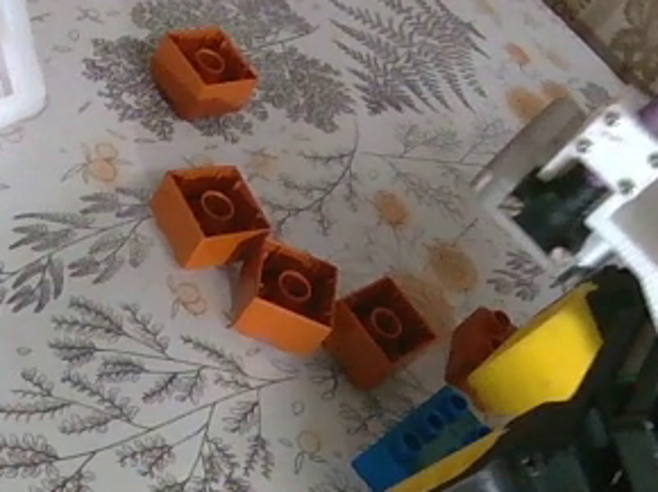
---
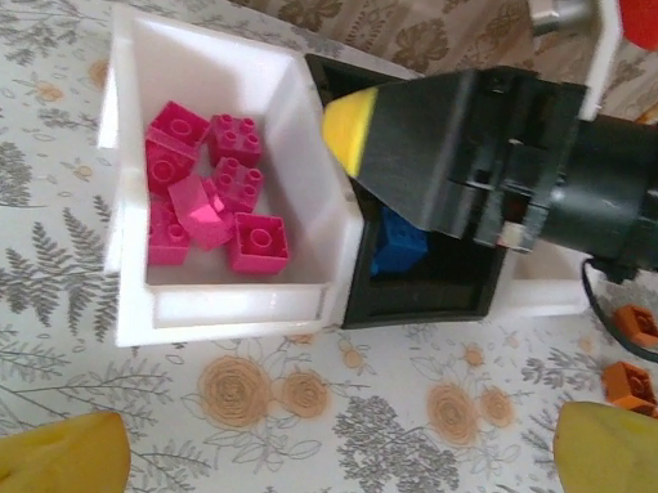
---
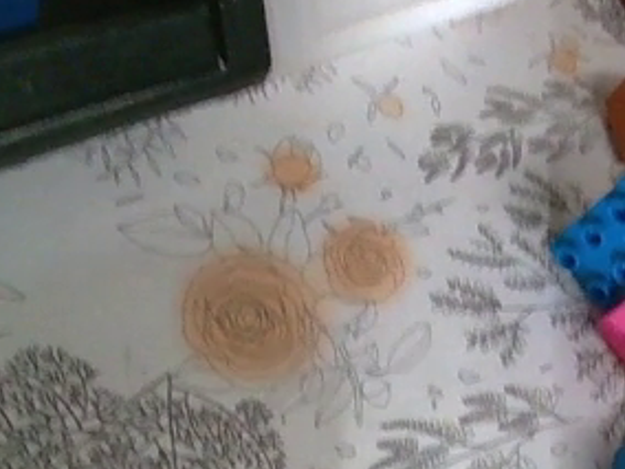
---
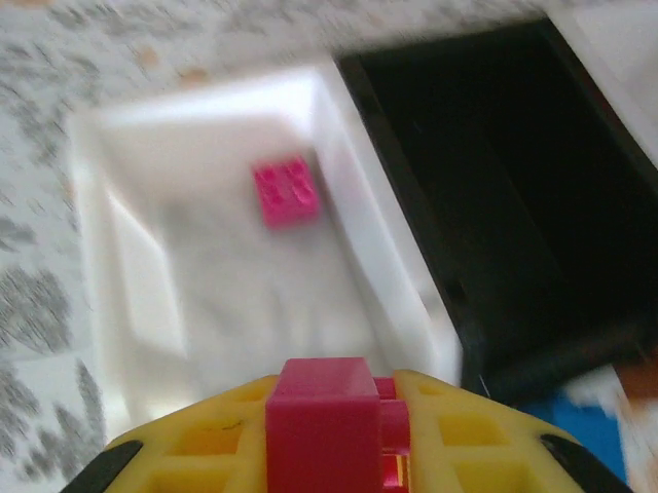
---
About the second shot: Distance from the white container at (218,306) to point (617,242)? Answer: about 17.8 cm
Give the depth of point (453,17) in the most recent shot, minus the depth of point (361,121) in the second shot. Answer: 12.3 cm
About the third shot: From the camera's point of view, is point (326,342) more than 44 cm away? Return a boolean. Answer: false
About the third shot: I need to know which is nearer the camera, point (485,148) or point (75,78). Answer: point (75,78)
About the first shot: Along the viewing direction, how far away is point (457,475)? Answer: about 23.1 cm
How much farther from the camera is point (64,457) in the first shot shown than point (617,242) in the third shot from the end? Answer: 6.2 cm
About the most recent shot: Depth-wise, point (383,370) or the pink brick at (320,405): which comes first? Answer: the pink brick at (320,405)
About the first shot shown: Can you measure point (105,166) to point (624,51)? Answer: about 48.8 cm
